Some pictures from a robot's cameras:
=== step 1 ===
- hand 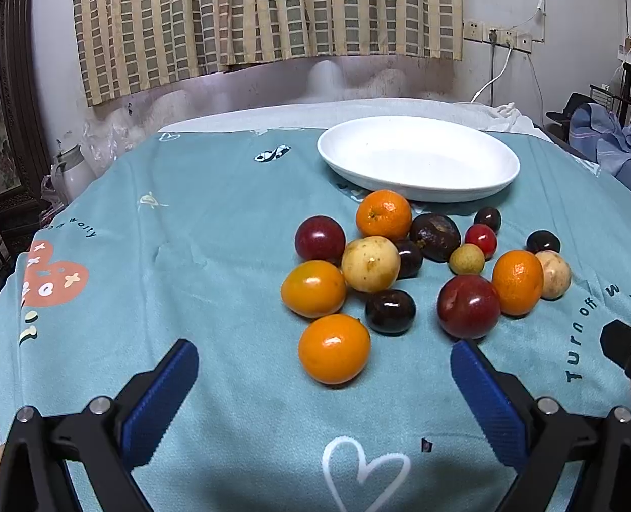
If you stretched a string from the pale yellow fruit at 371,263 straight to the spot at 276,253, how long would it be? About 9.7 centimetres.
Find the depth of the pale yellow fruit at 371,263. About 18.5 centimetres.
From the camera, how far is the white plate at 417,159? About 37.8 centimetres.
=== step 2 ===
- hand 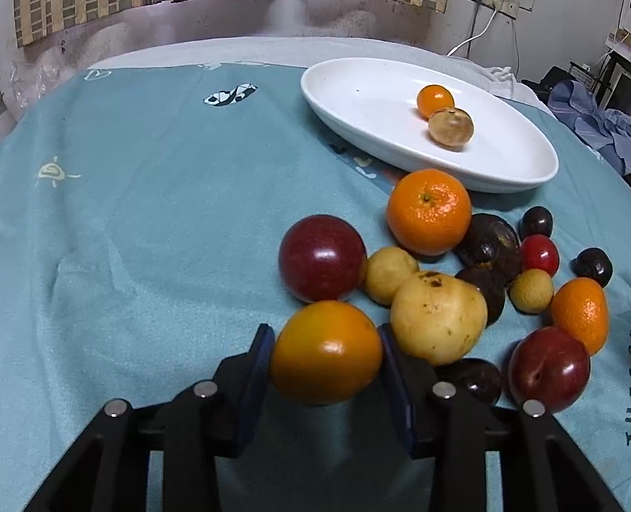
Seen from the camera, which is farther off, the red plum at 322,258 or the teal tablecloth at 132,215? The teal tablecloth.
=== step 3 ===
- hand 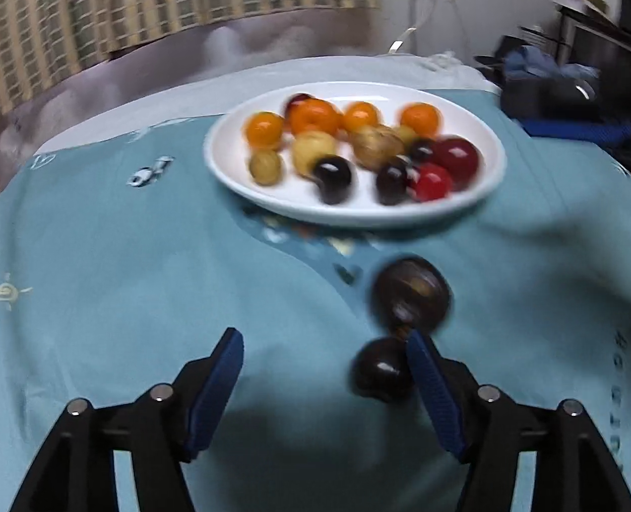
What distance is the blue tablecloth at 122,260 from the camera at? About 19.2 centimetres.
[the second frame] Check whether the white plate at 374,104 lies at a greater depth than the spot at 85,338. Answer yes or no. Yes.
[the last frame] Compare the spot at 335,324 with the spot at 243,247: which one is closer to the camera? The spot at 335,324.
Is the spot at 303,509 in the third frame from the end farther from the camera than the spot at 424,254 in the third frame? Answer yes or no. No.
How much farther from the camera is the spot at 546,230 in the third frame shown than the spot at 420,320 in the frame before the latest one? 9.0 centimetres.
